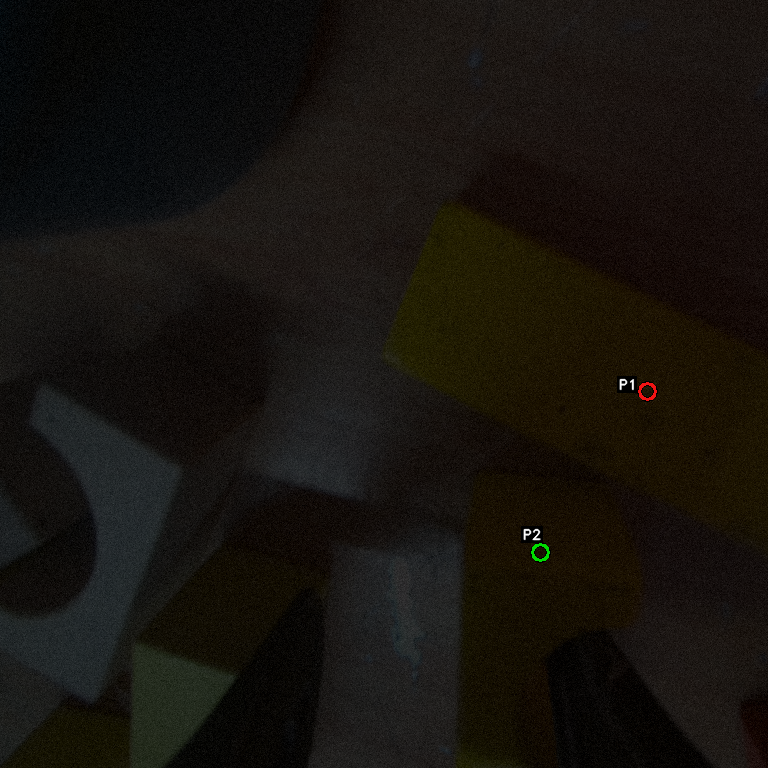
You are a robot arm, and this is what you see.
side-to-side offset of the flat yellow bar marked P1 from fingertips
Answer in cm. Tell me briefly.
3.5 cm right or so.
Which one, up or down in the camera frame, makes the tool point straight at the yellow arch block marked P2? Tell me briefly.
Up, toward the yellow arch block marked P2.
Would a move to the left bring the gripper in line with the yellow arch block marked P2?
No
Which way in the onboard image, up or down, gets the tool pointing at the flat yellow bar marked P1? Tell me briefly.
Up, in its own frame.
